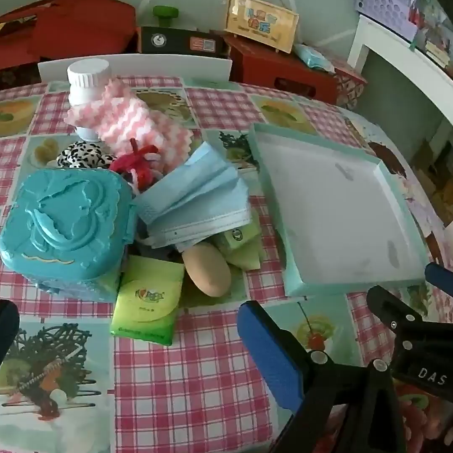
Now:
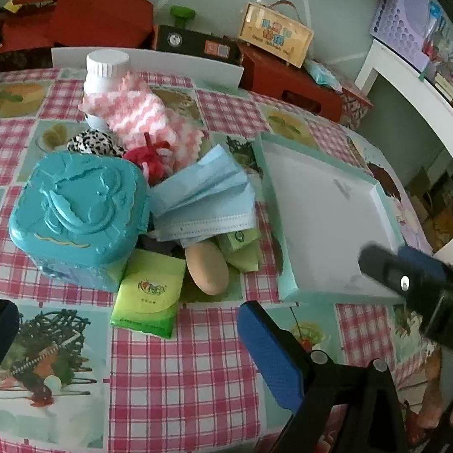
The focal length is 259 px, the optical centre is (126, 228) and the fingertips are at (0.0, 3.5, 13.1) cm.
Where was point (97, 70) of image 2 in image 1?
[79, 82]
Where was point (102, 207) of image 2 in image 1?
[85, 222]
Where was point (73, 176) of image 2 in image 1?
[55, 193]
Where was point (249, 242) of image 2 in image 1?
[249, 239]
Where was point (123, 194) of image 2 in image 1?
[106, 206]
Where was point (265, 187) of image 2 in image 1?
[262, 180]
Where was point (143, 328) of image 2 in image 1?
[143, 337]
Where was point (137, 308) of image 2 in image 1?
[135, 317]
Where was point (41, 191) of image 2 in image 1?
[26, 211]
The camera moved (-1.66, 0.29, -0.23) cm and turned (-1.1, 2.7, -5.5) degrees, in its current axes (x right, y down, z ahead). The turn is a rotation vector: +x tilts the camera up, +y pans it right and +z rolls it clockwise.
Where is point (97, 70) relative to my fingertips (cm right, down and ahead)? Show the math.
Same point in image 1: (79, 82)
Lens distortion: significant, but it mostly cancels in the depth
With the camera's turn undone = (79, 82) rotated by (1.1, -2.7, 5.5) degrees = (80, 70)
Parallax in x = 80 - 97 = -17 px
Pixels from centre = 80 - 126 = -46 px
Depth = (focal length · move right - pixels from centre · move ahead) / parallax = (259 · (-1.66) - (-46) · (-0.23)) / (-17) = (-429.94 - 10.58) / (-17) = -440.52 / (-17) = 25.9 cm
Right of the camera ≈ -3.3 cm
Down from the camera ≈ -18.4 cm
Offset = (right, down, depth) - fingertips = (-3.3, -18.4, 25.9) - (0.0, 3.5, 13.1) = (-3.3, -21.9, 12.8) cm
Is that point where the fingertips would close? no
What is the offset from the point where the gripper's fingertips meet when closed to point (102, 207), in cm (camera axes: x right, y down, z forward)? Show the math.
Same point in image 1: (85, 222)
Lens distortion: small
With the camera's turn undone = (85, 222) rotated by (1.1, -2.7, 5.5) degrees = (73, 212)
Parallax in x = 73 - 102 = -29 px
Pixels from centre = 73 - 126 = -53 px
Depth = (focal length · move right - pixels from centre · move ahead) / parallax = (259 · (-1.66) - (-53) · (-0.23)) / (-29) = (-429.94 - 12.19) / (-29) = -442.13 / (-29) = 15.2 cm
Right of the camera = (x - centre x) · depth / focal length = (102 - 126) · 15.2 / 259 = -1.4 cm
Down from the camera = (y - centre y) · depth / focal length = (207 - 228) · 15.2 / 259 = -1.2 cm
Offset = (right, down, depth) - fingertips = (-1.4, -1.2, 15.2) - (0.0, 3.5, 13.1) = (-1.4, -4.7, 2.1) cm
Is that point where the fingertips would close? no
